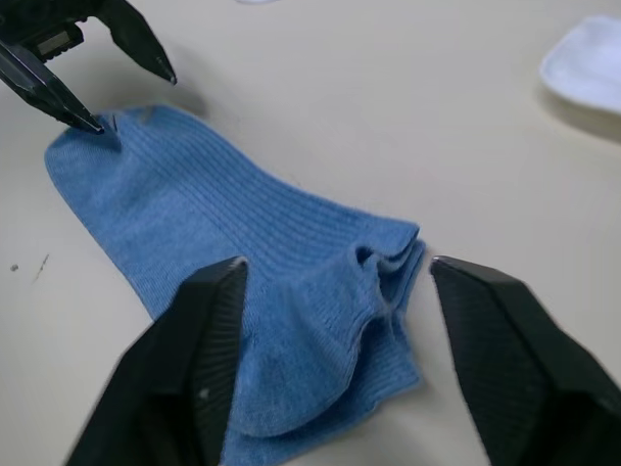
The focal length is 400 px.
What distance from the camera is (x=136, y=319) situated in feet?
0.538

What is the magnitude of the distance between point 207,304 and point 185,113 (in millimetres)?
172

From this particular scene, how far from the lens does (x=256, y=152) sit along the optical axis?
0.685 ft

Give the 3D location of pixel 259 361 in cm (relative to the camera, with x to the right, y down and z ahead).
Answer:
(-1.7, 4.3, 13.3)

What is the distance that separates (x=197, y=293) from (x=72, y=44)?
0.235m

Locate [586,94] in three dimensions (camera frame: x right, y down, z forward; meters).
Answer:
(0.127, -0.063, 0.180)

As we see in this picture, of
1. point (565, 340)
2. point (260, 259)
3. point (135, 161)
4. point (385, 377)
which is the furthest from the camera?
point (135, 161)

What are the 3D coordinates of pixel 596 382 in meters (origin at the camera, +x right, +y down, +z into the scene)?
(0.044, 0.023, 0.061)

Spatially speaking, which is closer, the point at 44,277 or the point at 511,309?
the point at 511,309

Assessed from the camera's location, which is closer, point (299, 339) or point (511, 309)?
point (511, 309)

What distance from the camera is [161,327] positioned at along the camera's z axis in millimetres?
70

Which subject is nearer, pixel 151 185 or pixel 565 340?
pixel 565 340

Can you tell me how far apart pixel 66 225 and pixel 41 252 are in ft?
0.060

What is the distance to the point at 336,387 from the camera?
120mm

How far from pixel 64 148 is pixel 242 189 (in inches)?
4.28

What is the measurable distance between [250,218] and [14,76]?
0.473ft

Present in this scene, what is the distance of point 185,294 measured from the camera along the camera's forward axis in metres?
0.076

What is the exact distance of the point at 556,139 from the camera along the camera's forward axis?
17.7 cm

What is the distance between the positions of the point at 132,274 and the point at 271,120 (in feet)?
0.361

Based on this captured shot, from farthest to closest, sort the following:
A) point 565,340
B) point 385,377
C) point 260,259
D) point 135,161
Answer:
point 135,161
point 260,259
point 385,377
point 565,340

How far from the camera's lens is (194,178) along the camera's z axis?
0.635 ft

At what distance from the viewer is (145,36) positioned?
212 millimetres

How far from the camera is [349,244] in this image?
0.508 feet
